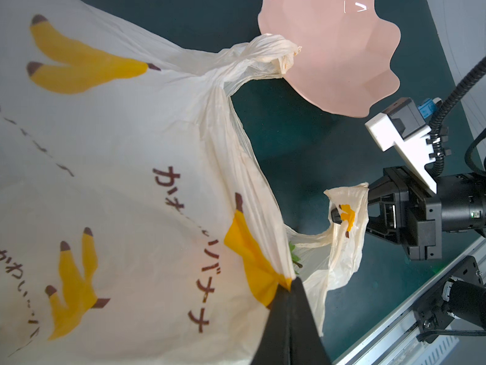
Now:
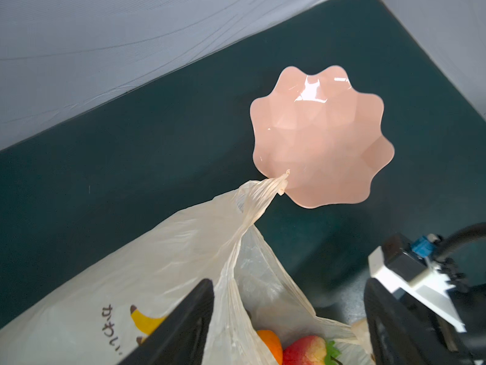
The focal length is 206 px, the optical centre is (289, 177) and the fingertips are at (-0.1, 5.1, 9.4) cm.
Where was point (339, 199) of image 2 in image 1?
[336, 110]
